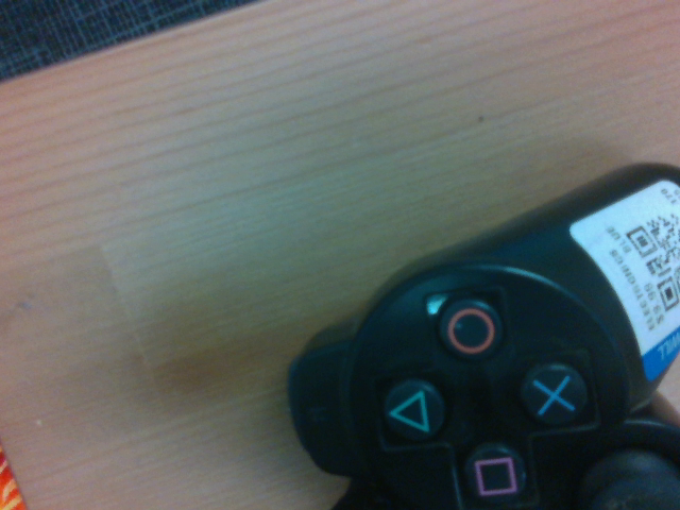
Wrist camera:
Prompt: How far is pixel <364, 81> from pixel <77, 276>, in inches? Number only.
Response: 2.7

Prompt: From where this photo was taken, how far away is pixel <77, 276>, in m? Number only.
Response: 0.126

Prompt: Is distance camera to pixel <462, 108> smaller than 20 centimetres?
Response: yep

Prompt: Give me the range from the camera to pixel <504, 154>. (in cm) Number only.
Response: 12.7

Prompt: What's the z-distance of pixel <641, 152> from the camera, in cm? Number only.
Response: 12.7

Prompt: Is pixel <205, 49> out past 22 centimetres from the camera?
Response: nope

